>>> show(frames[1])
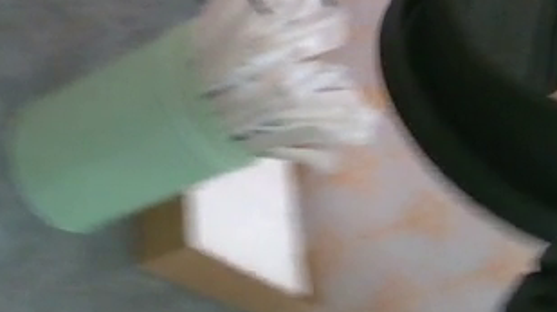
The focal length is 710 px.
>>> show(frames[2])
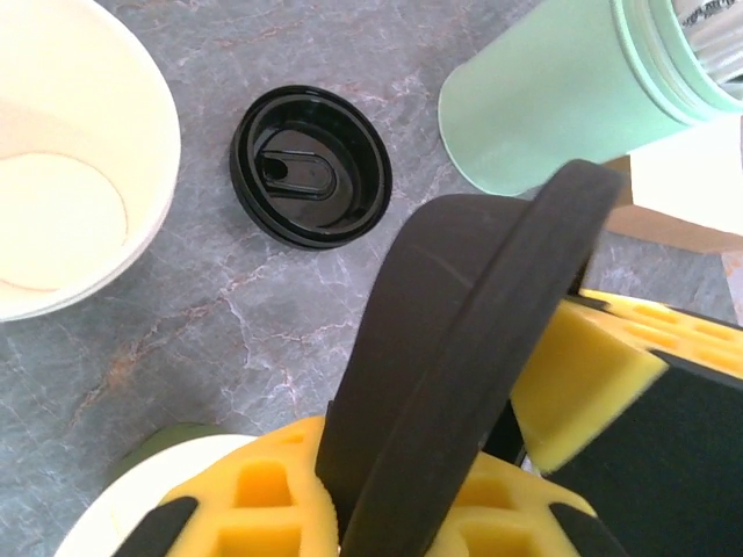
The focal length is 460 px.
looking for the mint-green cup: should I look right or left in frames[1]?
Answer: left
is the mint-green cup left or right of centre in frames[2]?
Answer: right
